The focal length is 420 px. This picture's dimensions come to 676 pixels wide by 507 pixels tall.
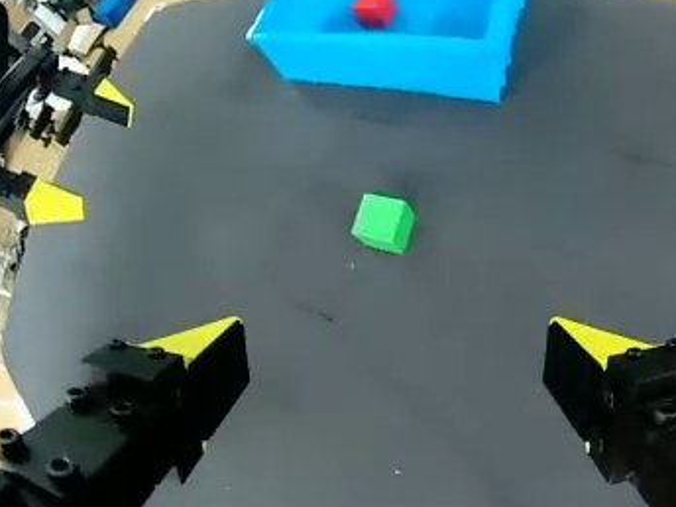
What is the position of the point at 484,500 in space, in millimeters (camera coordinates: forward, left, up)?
(218, -81, -160)

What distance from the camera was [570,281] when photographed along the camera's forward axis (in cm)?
23.1

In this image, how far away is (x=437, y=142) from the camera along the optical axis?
0.298 m

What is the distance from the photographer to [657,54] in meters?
0.231

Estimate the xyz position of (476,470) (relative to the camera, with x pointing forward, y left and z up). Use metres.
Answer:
(0.226, -0.078, -0.140)

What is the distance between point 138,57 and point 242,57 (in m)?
0.255

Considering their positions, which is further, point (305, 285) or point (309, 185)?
point (309, 185)

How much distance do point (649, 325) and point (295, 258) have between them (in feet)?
0.836

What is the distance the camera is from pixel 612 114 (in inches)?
9.48

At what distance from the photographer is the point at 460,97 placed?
299 mm

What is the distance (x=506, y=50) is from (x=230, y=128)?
0.896ft

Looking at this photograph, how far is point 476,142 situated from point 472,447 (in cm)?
21.3

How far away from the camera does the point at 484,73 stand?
0.255m

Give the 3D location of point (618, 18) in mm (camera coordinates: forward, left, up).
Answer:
(253, -236, 196)

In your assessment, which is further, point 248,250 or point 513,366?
point 248,250

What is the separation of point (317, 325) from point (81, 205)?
181 millimetres

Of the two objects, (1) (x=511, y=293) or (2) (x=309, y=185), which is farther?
(2) (x=309, y=185)

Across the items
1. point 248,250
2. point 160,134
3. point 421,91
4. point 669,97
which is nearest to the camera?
point 669,97

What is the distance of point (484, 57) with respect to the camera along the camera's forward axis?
0.240 metres

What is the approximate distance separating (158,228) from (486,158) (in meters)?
0.323

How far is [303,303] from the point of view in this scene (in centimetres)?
31.0

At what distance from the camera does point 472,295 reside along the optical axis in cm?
25.7

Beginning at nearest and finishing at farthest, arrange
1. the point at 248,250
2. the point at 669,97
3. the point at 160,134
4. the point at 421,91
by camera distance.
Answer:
the point at 669,97 → the point at 421,91 → the point at 248,250 → the point at 160,134
